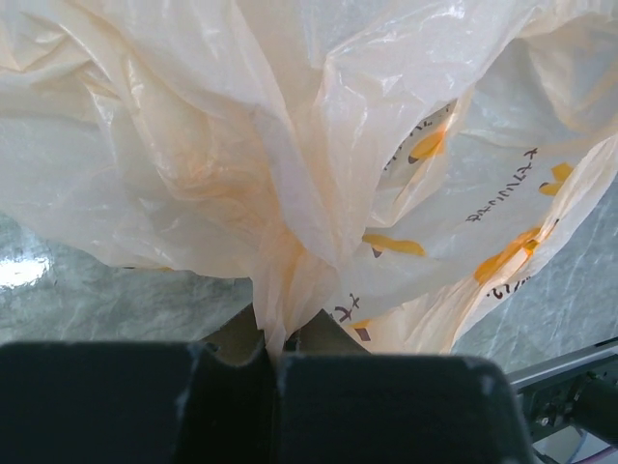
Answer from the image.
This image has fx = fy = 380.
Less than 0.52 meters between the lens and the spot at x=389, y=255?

Yes

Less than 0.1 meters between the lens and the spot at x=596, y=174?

No

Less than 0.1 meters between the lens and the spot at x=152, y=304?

No

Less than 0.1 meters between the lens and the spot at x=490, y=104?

No

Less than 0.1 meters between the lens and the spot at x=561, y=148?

No

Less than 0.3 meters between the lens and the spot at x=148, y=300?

Yes

